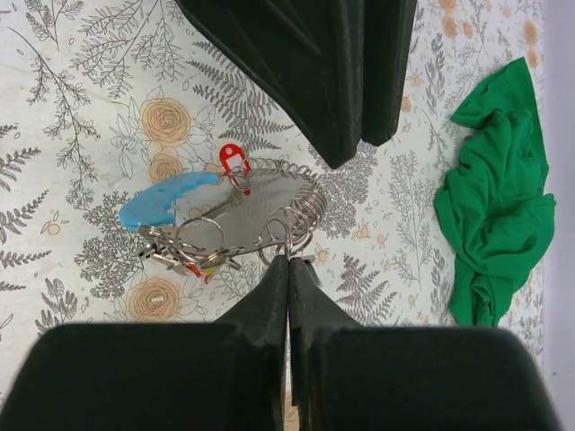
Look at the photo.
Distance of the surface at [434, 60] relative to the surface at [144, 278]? ~42.0cm
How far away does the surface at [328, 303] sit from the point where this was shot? ~9.3cm
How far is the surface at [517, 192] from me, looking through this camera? ~45.4cm
